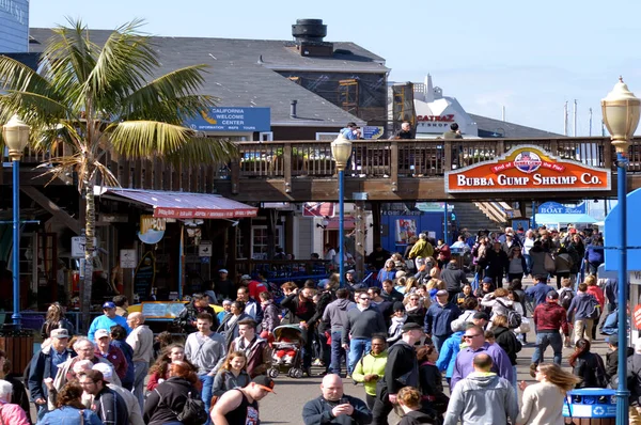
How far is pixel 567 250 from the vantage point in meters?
30.8

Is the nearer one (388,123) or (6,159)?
(6,159)

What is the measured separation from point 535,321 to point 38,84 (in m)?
9.67

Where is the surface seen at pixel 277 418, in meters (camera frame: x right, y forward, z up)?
(-0.52, 14.68, -2.46)

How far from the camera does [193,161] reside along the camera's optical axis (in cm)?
2230

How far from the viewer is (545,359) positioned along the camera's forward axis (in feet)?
67.2

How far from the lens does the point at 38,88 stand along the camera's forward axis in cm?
2150

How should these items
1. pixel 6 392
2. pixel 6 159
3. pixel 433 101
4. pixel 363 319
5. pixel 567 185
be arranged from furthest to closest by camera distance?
1. pixel 433 101
2. pixel 567 185
3. pixel 6 159
4. pixel 363 319
5. pixel 6 392

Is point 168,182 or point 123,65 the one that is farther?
point 168,182

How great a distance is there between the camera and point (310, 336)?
61.2 ft

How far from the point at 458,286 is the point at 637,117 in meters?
11.8

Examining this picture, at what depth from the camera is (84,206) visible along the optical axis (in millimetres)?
22938

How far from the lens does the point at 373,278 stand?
103 ft

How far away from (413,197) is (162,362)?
60.8ft

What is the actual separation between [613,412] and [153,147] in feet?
36.5

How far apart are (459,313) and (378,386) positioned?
5640 mm

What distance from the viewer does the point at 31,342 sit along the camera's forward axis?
17.7 meters

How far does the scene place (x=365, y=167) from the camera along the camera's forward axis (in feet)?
97.3

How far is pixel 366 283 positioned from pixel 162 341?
58.6 ft

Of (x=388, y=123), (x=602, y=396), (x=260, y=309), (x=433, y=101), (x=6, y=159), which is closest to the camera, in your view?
(x=602, y=396)

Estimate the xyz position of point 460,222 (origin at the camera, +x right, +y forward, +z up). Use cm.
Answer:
(693, 6047, -50)

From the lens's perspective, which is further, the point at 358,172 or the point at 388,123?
the point at 388,123

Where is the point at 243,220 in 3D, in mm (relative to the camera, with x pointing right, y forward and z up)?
(-2310, 36562, -239)
